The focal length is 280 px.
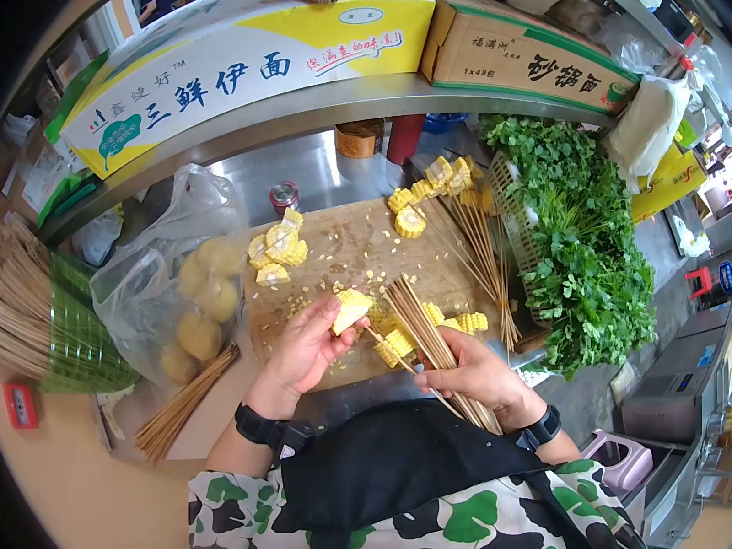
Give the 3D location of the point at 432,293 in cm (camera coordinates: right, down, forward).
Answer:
(12.4, 3.6, 51.7)

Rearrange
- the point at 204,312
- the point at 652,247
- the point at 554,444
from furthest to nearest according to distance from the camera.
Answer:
the point at 652,247, the point at 204,312, the point at 554,444

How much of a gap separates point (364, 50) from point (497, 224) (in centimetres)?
43.1

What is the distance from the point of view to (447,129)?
2.278 feet

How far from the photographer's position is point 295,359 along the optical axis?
277 millimetres

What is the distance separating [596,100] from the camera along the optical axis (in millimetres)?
348

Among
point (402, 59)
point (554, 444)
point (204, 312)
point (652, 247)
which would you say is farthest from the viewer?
point (652, 247)

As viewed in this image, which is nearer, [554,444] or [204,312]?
[554,444]

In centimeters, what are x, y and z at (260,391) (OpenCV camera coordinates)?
(-11.7, 12.5, 27.1)

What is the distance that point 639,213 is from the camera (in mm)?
508

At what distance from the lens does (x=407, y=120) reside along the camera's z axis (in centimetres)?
51.0

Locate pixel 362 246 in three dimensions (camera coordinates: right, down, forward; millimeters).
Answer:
(-6, -52, 536)

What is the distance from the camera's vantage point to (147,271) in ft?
1.235

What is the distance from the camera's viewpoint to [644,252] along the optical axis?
703 mm

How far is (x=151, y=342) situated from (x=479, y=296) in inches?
24.20

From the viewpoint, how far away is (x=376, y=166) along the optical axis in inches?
26.08

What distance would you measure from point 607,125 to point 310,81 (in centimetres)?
68.8

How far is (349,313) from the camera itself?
0.310 m

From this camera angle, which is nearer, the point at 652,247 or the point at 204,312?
the point at 204,312

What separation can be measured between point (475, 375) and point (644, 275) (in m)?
0.540

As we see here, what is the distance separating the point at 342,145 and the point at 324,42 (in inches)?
13.91

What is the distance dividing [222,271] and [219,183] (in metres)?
0.153
